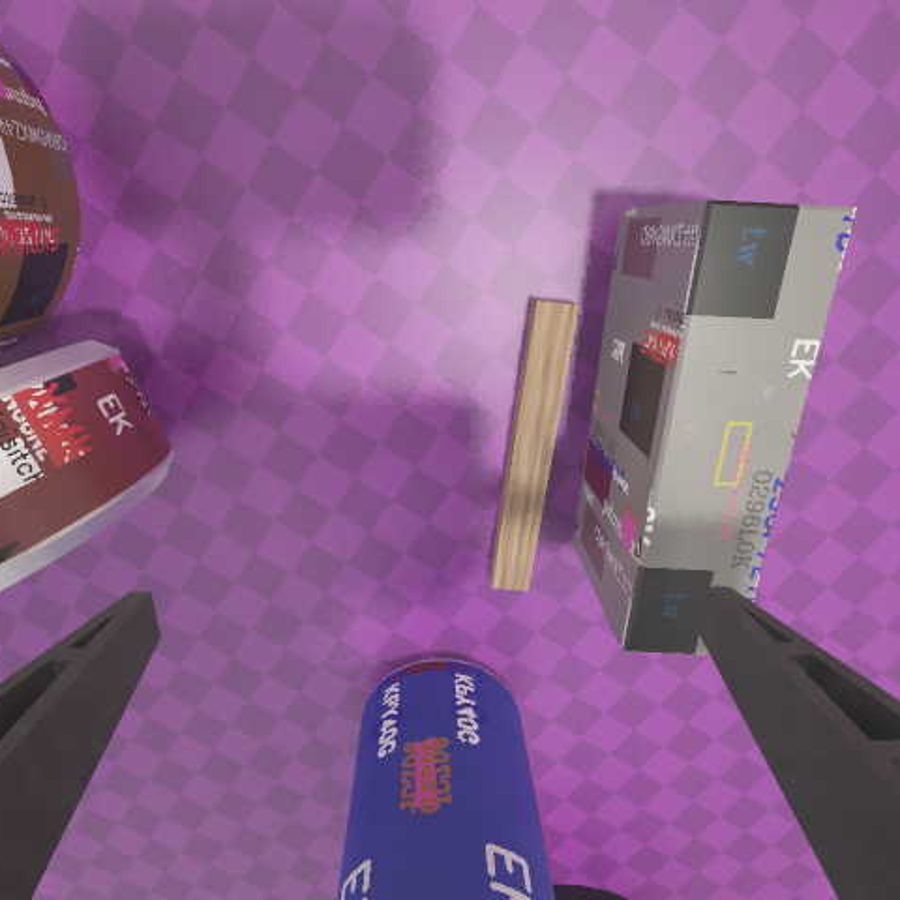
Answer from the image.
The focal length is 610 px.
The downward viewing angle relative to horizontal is 71 degrees.
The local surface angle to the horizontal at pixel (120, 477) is 75 degrees.
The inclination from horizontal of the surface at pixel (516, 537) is 0 degrees.
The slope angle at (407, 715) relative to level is 90 degrees.
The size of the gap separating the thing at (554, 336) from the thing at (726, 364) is 0.009 metres.
